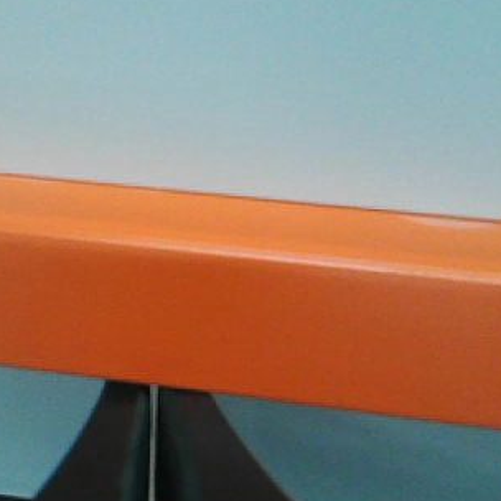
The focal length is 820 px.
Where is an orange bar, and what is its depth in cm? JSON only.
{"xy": [150, 304], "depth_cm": 10.6}
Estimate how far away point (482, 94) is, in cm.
11.3
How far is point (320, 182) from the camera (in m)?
0.119
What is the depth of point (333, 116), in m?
0.117
